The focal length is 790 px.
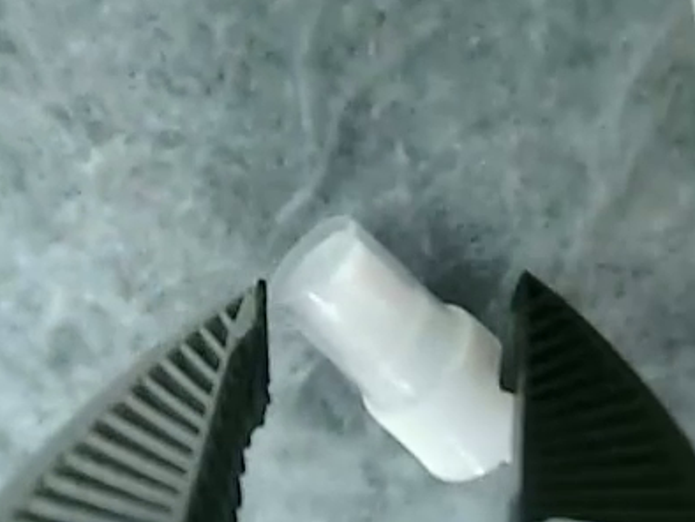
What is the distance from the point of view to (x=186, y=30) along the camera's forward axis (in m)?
0.11

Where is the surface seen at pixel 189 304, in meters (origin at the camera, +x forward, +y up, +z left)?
(0.129, -0.007, 0.025)

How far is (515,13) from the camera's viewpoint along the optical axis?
0.11 m

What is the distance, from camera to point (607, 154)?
0.383ft

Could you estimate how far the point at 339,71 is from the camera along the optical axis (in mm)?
110

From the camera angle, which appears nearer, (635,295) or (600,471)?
(600,471)

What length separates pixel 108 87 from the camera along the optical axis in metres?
0.11

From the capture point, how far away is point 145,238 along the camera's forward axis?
0.12 meters

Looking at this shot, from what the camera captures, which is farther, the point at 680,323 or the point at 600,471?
the point at 680,323

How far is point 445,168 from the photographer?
118 mm

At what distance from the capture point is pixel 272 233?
123 mm

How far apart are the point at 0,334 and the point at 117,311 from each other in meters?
0.02

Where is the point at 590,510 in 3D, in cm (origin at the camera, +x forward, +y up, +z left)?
(8.5, -2.6, -2.5)

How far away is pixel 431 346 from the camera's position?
121mm

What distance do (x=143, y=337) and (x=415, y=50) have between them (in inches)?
2.53

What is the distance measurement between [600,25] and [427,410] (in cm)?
6.1

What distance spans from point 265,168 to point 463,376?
0.04 metres

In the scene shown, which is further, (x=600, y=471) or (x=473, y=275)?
(x=473, y=275)

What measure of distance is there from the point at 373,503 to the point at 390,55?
0.275 feet

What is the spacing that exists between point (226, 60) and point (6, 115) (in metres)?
0.03

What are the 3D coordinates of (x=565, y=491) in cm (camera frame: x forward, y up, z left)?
(8.8, -2.5, -2.4)
